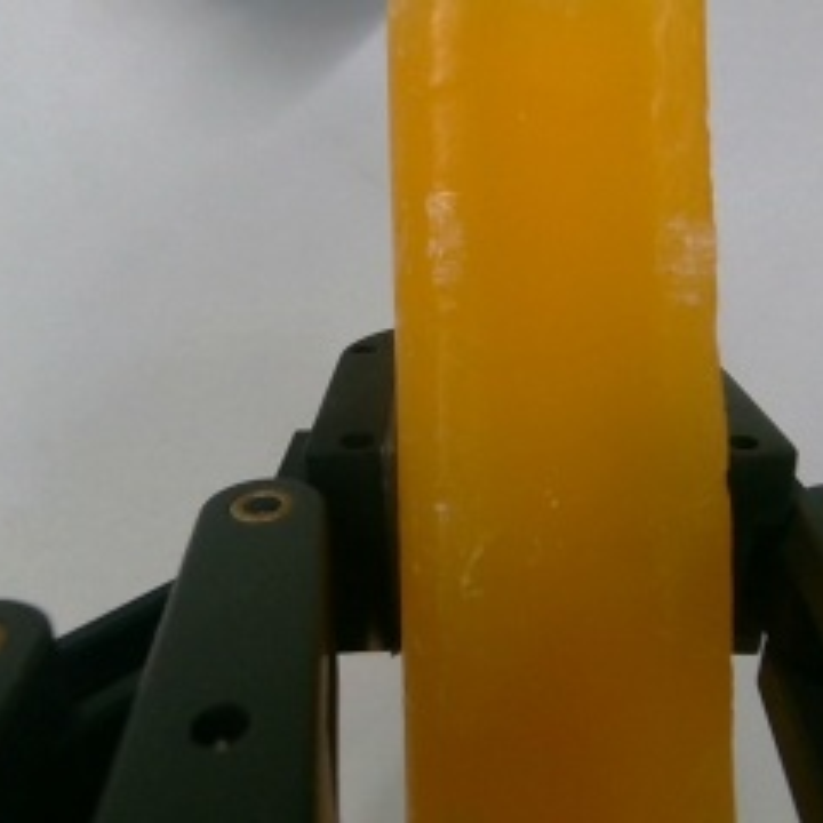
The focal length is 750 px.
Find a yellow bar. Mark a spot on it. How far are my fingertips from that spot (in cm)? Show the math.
Where the fingertips would meet: at (503, 379), depth ~ 10.8 cm
Yellow bar: at (564, 426), depth ~ 7.5 cm
Ahead = object depth - fingertip depth = 7.5 - 10.8 = -3.3 cm
Right of the fingertips ~ 0.5 cm
Down from the fingertips ~ 0.6 cm
Distance = sqrt(ahead**2 + right**2 + down**2) = sqrt((-3.3)**2 + 0.5**2 + 0.6**2) = 3.4 cm
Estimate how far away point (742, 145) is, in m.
0.21
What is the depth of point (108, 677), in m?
0.07
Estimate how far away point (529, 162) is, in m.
0.08
